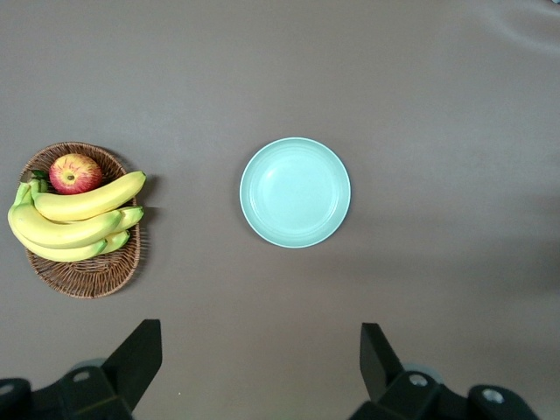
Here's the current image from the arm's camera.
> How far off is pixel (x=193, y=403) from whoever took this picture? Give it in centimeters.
Looks like 68.0 cm.
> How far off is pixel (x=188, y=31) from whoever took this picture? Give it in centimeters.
Looks like 58.9 cm.
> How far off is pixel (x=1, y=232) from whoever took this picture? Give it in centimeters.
Looks like 62.2 cm.
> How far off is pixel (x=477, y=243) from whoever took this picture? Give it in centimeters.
Looks like 65.6 cm.
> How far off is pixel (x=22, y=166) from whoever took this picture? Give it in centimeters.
Looks like 60.8 cm.
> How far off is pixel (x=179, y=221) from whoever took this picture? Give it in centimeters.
Looks like 63.2 cm.
